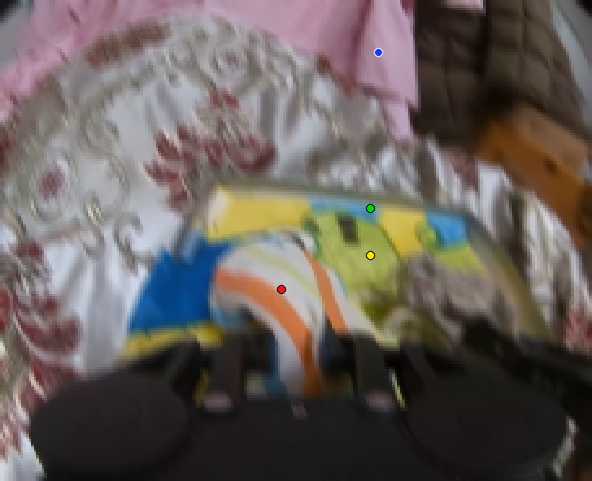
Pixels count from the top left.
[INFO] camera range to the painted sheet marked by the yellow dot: 12 inches.
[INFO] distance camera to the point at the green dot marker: 13 inches.
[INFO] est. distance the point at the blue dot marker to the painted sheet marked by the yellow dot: 17 inches.
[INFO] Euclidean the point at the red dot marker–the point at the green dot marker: 10 inches.
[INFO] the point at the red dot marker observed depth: 5 inches.
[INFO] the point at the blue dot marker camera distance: 17 inches.
